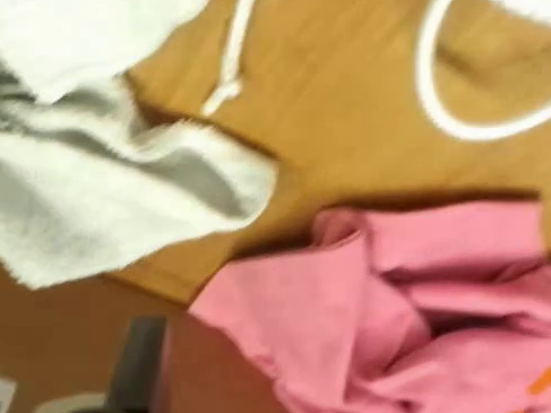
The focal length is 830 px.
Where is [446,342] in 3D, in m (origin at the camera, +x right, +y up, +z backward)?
(0.084, -0.067, -0.411)

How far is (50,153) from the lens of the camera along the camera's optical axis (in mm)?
350

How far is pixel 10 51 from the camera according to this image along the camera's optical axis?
0.319m

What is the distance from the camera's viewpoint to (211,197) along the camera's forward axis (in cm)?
36.6

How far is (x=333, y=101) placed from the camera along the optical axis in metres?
0.355

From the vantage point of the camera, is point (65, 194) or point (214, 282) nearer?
point (65, 194)

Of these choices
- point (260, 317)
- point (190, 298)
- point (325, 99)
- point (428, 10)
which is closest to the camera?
point (428, 10)

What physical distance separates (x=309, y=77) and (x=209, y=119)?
5.3 centimetres

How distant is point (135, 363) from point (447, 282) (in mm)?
303

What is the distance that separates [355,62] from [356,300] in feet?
0.384

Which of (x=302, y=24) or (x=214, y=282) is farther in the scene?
(x=214, y=282)

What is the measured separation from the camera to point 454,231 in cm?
39.8

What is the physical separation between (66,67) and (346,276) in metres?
0.159

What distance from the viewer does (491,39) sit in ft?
1.052

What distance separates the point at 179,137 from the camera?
0.366 meters

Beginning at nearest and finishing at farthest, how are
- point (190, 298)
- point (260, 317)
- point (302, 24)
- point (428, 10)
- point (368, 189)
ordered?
point (428, 10), point (302, 24), point (368, 189), point (260, 317), point (190, 298)

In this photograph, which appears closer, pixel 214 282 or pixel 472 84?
pixel 472 84

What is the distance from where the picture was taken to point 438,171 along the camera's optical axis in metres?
0.380

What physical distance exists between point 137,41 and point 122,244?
0.101m

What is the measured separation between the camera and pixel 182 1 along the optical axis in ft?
1.009

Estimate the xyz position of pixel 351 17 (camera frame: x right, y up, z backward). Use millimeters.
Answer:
(29, 72, -321)

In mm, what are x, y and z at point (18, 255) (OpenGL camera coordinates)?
(-111, -21, -353)

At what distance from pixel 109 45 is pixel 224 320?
0.218 m
